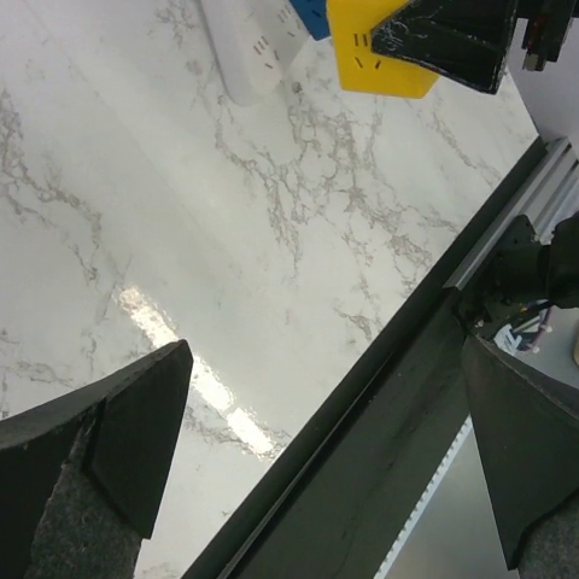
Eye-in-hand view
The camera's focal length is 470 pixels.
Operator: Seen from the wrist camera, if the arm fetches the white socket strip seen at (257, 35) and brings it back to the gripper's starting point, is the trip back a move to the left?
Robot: no
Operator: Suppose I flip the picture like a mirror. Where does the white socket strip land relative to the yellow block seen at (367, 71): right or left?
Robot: right
